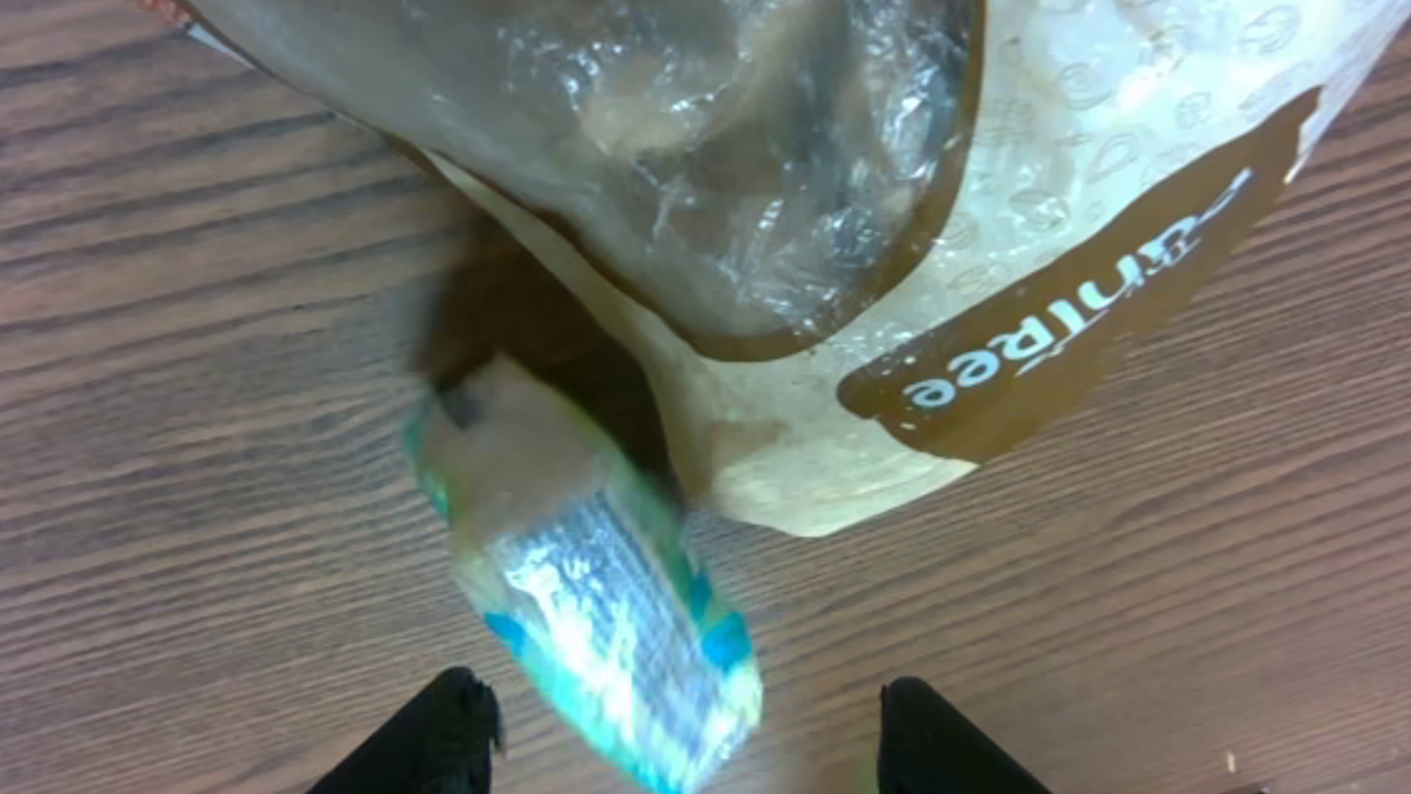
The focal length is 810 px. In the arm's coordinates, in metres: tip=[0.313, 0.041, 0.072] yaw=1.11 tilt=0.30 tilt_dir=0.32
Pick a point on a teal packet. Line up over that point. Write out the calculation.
Teal packet: at (580, 575)
Spot straight below the gripper: (651, 495)
Offset right in the picture ≈ -0.012 m
Offset up in the picture ≈ -0.005 m
Picture right, in the arm's axes = (cos(yaw), sin(yaw)) = (cos(1.11), sin(1.11)) = (0.445, 0.896)
Picture up, in the arm's axes = (-sin(yaw), cos(yaw)) = (-0.896, 0.445)
Move = offset right · picture right + offset up · picture up = -0.012 · (0.445, 0.896) + (-0.005) · (-0.896, 0.445) = (-0.001, -0.013) m
Target = tip + move = (0.313, 0.041) + (-0.001, -0.013) = (0.312, 0.028) m
Length of the move = √((-0.001)² + (-0.013)²) = 0.013 m
Lined up already (within 0.02 m)? 0.013 < 0.02, so yes
